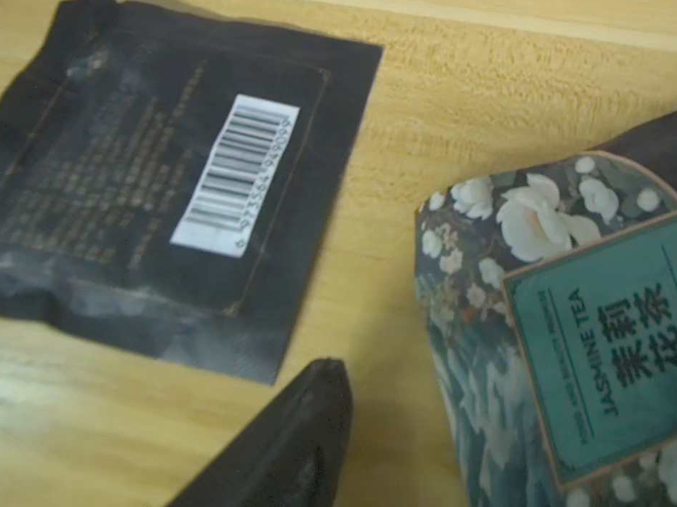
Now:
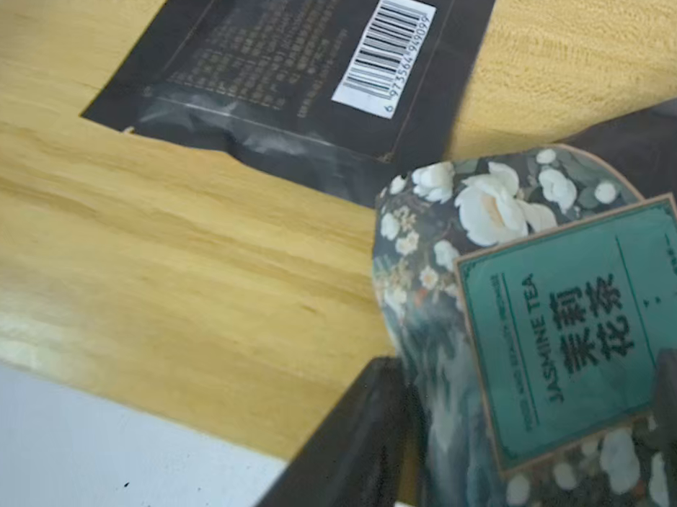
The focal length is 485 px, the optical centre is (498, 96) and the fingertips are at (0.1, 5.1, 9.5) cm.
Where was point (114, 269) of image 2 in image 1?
out of view
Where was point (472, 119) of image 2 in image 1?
[338, 244]
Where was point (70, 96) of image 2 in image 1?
out of view
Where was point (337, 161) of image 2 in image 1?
[175, 320]
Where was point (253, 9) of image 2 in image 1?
[81, 133]
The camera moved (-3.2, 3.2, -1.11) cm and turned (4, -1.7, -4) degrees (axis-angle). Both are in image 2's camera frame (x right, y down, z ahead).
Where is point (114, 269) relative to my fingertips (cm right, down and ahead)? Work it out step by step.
In image 1: out of view, so can't triangulate
Estimated depth ≈ 10.4 cm
Right of the camera ≈ -8.3 cm
Down from the camera ≈ 3.5 cm
Offset = (right, down, depth) − fingertips = (-8.3, 3.5, 10.4) − (0.1, 5.1, 9.5) = (-8.4, -1.6, 0.9) cm
Between the fingers? no
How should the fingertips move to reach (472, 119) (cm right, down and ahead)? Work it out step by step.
In image 1: (338, 244)
Lens distortion: small
Without the rotation = (338, 244) rotated by (-4, 1.7, 4) degrees = (339, 269)
Shift in y = 269 − 119 = 150 px
Pixels from centre = 269 − 96 = 173 px
Depth = (focal length × move down − pixels from centre × move ahead) / shift = (485 × 3.2 − 173 × (-1.11)) / 150 = (1552 − (-192.03)) / 150 = 1744.03 / 150 = 11.6 cm
Right of the camera = (x − centre x) × depth / focal length = (472 − 498) × 11.6 / 485 = -0.6 cm
Down from the camera = (y − centre y) × depth / focal length = (119 − 96) × 11.6 / 485 = 0.6 cm
Offset = (right, down, depth) − fingertips = (-0.6, 0.6, 11.6) − (0.1, 5.1, 9.5) = (-0.7, -4.5, 2.1) cm
Between the fingers? no
